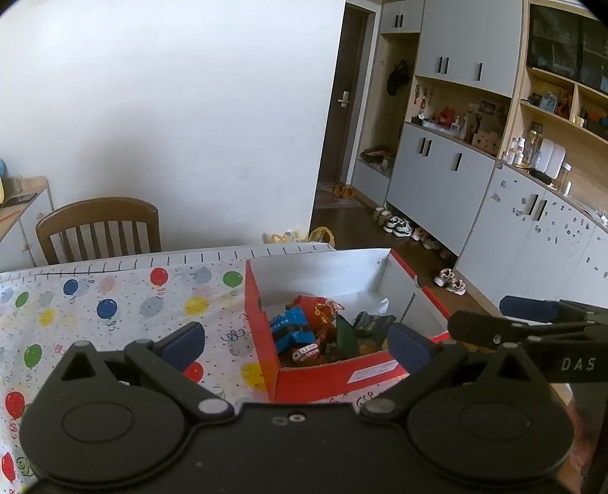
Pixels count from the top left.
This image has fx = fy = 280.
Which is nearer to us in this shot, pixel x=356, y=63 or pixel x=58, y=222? Pixel x=58, y=222
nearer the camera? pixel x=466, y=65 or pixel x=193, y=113 Pixel x=193, y=113
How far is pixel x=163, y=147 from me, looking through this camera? 0.99m
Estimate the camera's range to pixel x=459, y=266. 1.90m
